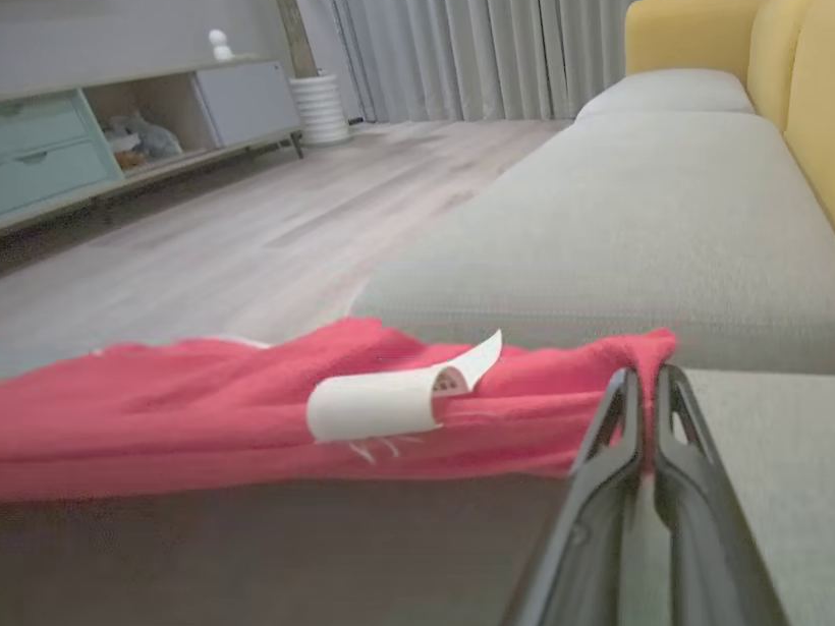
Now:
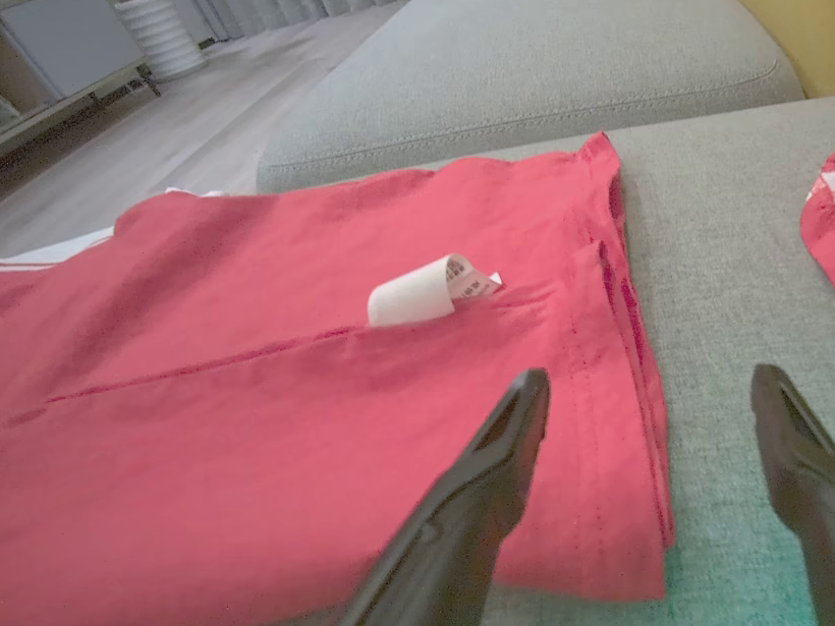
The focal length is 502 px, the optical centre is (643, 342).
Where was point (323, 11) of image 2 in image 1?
[460, 116]
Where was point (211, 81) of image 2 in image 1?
[349, 156]
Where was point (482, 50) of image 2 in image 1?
[582, 237]
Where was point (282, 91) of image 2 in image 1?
[406, 179]
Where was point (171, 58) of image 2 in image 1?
[323, 129]
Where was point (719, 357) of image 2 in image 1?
out of view
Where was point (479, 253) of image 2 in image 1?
hidden
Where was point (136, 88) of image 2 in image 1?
[285, 146]
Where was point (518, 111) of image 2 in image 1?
[602, 308]
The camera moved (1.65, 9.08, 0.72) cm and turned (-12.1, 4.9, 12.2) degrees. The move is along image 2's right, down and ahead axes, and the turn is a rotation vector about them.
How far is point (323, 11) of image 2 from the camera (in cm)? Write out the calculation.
Same point in image 1: (460, 116)
Lens distortion: too large to triangulate
Depth ≈ 289.4 cm
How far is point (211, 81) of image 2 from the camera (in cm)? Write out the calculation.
Same point in image 1: (349, 156)
Lens distortion: too large to triangulate
Depth ≈ 220.9 cm
